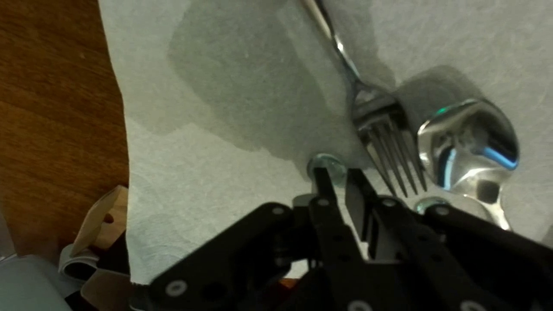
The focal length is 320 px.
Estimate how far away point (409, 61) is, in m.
0.141
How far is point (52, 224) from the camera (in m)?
0.269
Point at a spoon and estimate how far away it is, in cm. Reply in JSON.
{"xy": [467, 136], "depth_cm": 13.7}
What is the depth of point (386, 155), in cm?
15.8
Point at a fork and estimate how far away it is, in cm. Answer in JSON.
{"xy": [379, 118], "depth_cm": 15.2}
